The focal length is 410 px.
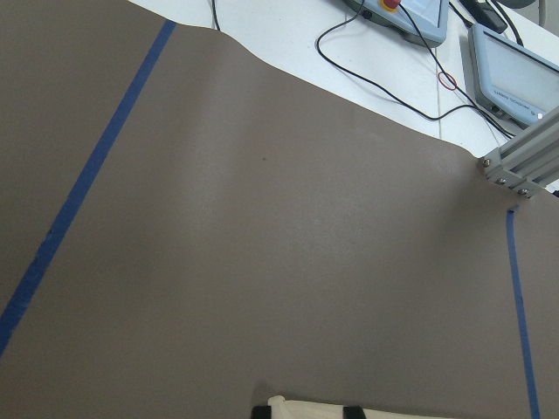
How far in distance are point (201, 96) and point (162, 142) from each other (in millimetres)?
64

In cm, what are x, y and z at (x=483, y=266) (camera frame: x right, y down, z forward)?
(19.9, 5.4, 39.8)

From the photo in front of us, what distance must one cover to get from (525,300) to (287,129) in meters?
0.286

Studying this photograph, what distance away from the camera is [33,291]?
243mm

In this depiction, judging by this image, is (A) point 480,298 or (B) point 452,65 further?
(B) point 452,65

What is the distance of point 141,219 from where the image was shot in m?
0.289

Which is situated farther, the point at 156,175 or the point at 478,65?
the point at 478,65

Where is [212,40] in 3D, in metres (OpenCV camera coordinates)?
(-0.066, -0.168, 0.397)

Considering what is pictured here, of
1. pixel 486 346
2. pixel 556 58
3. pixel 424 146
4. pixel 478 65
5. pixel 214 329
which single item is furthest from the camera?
pixel 556 58

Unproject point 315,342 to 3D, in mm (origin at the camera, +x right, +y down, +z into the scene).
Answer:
(26, 95, 295)

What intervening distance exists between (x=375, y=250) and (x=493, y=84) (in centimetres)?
55.1

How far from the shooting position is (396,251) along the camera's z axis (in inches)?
14.35

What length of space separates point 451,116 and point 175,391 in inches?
24.55

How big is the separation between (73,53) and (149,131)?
9.1 cm

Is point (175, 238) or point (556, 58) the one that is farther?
point (556, 58)

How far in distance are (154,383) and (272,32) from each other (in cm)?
52.0

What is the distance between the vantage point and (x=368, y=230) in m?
0.363

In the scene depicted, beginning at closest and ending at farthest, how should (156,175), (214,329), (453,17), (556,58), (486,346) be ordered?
(214,329) < (156,175) < (486,346) < (453,17) < (556,58)

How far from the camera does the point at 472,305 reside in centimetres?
36.8

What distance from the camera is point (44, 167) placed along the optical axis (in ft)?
0.916

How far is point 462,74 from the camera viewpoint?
0.761 meters

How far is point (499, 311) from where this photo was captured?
1.240ft

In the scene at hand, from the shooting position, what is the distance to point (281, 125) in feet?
1.252
